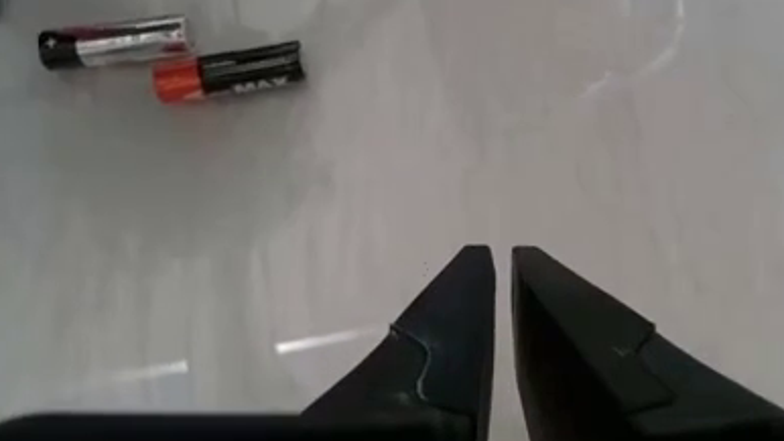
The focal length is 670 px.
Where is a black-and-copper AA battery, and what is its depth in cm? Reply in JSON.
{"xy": [240, 72], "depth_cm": 21.9}
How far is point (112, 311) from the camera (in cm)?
20.2
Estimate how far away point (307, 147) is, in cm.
22.1
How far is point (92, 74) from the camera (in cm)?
23.1
